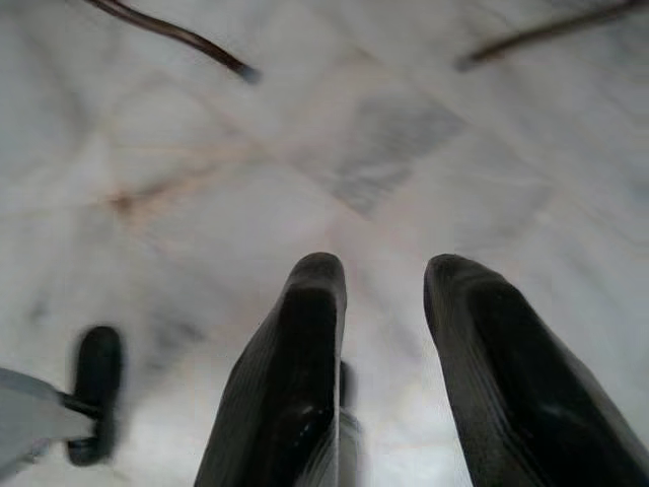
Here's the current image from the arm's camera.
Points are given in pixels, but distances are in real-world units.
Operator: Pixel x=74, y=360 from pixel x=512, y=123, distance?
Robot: 85.3 centimetres
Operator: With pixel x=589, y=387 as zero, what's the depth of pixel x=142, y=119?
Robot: 70.1 centimetres
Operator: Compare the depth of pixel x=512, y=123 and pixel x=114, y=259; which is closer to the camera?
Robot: Pixel x=114, y=259
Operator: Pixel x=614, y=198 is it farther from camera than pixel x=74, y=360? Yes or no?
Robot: Yes
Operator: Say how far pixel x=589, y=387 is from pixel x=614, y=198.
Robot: 86.2 centimetres
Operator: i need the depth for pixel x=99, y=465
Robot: 57.6 centimetres
